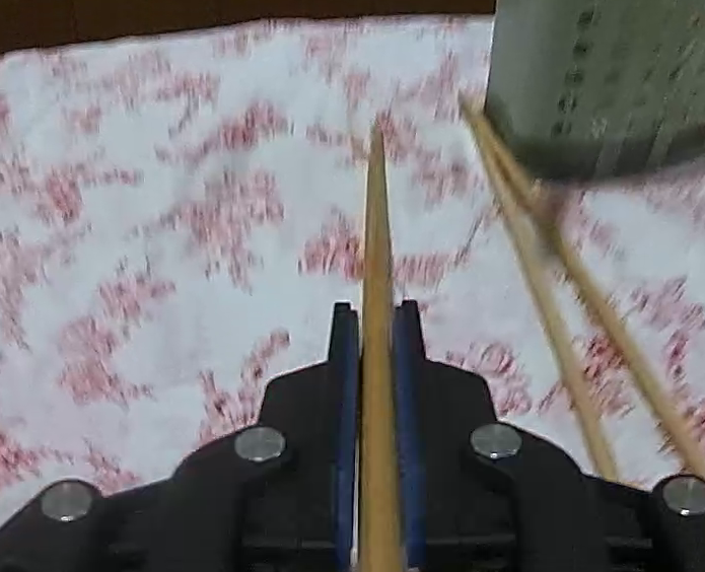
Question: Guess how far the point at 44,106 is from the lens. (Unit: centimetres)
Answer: 33.2 centimetres from the camera.

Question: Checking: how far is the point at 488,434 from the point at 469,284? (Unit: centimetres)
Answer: I'd say 17.8 centimetres.

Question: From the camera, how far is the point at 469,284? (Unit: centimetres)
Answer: 25.5 centimetres.

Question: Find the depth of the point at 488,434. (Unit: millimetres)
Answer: 81 millimetres.

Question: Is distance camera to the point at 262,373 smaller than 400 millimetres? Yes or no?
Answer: yes

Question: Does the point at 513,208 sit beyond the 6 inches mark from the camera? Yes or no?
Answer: yes

